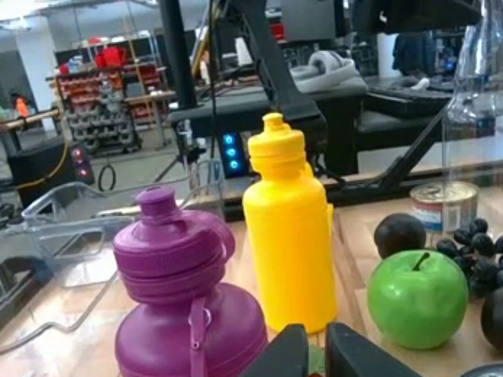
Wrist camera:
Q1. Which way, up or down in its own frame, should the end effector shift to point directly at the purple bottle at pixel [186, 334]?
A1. Down.

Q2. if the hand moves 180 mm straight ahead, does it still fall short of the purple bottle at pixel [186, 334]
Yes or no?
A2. No.

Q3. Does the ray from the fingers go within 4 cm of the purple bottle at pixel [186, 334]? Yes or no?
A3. No.

